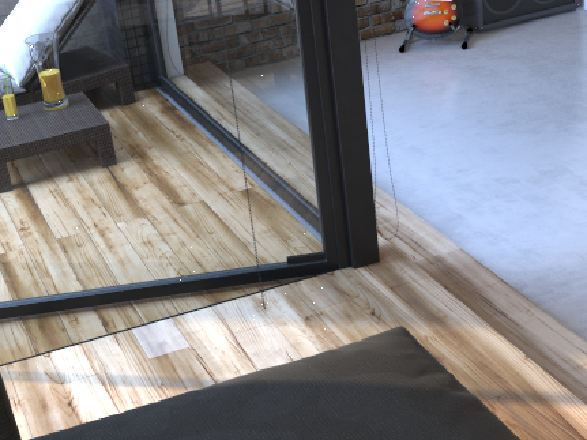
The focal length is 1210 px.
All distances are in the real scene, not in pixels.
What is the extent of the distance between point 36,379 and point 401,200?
198cm

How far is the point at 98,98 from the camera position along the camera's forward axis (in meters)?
3.90

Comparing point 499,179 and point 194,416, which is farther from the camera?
point 499,179

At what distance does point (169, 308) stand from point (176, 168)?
49cm

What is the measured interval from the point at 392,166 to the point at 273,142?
157 centimetres

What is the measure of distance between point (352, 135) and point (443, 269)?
652mm

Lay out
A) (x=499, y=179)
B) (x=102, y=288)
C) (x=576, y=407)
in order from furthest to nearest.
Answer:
(x=499, y=179) > (x=102, y=288) > (x=576, y=407)

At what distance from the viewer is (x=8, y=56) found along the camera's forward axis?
3.82m

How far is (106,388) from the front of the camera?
362 centimetres

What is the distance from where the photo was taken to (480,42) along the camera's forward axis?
7026 millimetres

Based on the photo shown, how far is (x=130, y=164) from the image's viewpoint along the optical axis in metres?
3.99

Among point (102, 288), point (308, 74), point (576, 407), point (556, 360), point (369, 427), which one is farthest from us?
point (102, 288)

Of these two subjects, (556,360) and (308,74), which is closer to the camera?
(556,360)

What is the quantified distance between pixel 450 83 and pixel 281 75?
2.68 meters

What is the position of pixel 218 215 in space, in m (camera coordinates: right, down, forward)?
(-0.25, -0.01, 4.09)

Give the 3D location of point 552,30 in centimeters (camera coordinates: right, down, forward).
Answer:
(148, -108, 707)

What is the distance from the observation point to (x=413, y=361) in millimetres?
2872

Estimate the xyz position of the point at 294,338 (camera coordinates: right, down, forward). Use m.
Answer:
(0.00, 0.37, 3.77)

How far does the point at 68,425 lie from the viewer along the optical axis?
346cm

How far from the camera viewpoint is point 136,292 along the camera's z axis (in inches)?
164

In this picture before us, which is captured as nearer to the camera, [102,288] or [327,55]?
[327,55]

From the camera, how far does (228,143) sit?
3.99 metres

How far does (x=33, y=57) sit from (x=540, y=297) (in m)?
1.90
